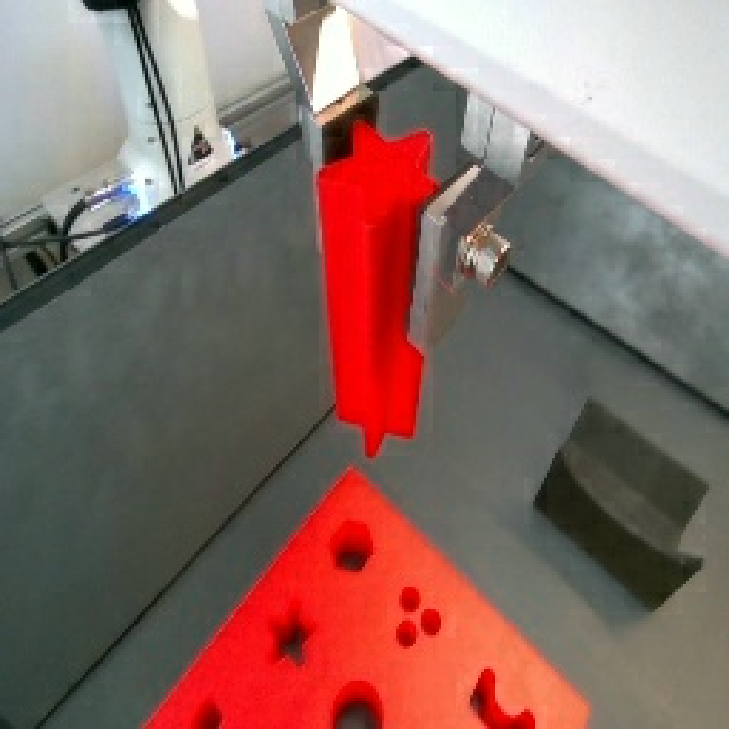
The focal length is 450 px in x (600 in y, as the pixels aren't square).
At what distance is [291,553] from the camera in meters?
0.369

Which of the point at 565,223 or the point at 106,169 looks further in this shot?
the point at 106,169

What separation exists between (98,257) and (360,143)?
34.8 centimetres

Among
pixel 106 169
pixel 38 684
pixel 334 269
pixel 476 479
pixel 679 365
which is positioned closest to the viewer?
pixel 334 269

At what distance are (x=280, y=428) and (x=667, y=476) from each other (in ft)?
1.271

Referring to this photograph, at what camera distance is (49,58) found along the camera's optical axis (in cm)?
65.0

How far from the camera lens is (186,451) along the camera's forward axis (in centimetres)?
41.2

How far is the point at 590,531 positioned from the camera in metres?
0.408

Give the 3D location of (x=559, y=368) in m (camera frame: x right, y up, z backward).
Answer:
(0.248, -0.001, -0.540)

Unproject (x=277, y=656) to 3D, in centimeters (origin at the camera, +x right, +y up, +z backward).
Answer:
(-6.0, -16.7, -34.1)

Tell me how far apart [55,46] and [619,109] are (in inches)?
32.39

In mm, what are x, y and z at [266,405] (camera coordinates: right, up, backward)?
(-92, -29, -457)

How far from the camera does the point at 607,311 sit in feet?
1.837

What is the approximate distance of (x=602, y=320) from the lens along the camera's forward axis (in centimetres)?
56.2

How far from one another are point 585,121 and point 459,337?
1.661 ft

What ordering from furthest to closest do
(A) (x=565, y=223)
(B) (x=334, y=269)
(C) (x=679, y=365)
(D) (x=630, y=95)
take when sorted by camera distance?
(A) (x=565, y=223)
(C) (x=679, y=365)
(B) (x=334, y=269)
(D) (x=630, y=95)

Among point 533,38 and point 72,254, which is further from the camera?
point 72,254

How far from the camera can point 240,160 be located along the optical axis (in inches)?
18.97

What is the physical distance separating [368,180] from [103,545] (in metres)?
0.365

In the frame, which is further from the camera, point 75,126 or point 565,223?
point 75,126

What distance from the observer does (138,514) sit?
0.388 metres

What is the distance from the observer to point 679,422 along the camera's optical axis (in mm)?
500

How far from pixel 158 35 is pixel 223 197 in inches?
7.44
